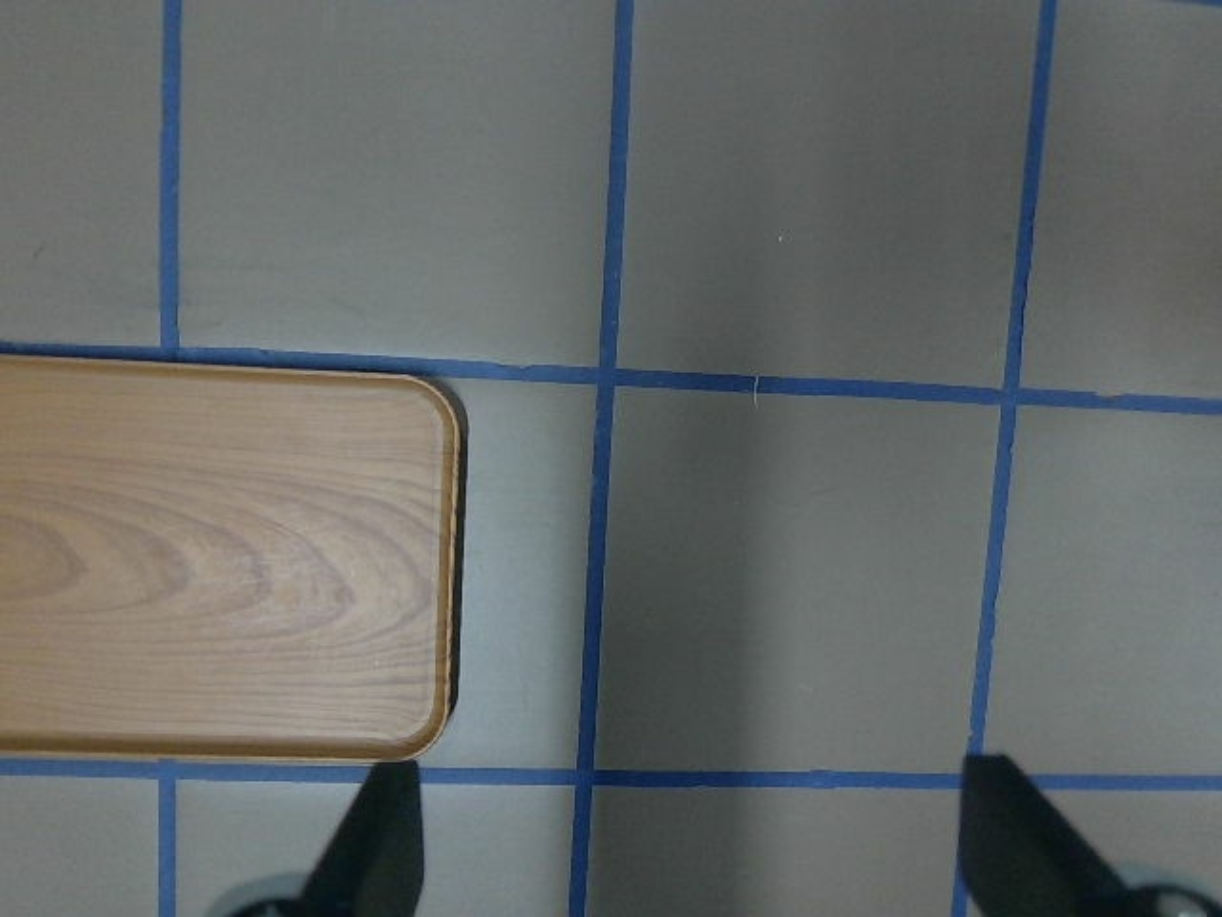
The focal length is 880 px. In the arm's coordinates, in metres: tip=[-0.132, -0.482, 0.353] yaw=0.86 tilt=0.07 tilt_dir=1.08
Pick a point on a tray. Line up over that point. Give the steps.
Tray: at (231, 539)
Spot straight below the gripper: (593, 505)
Offset right in the image ~ -0.205 m
Offset up in the image ~ -0.014 m
Image right, in the arm's axes = (cos(yaw), sin(yaw)) = (cos(0.86), sin(0.86)) = (0.652, 0.758)
Image up, in the arm's axes = (-sin(yaw), cos(yaw)) = (-0.758, 0.652)
Move = offset right * image right + offset up * image up = -0.205 * (0.652, 0.758) + (-0.014) * (-0.758, 0.652) = (-0.123, -0.165) m
Goal = tip + move = (-0.132, -0.482) + (-0.123, -0.165) = (-0.255, -0.647) m
Length of the move = sqrt((-0.123)**2 + (-0.165)**2) = 0.206 m
Lined up already (within 0.02 m)? 0.206 >= 0.02, so no
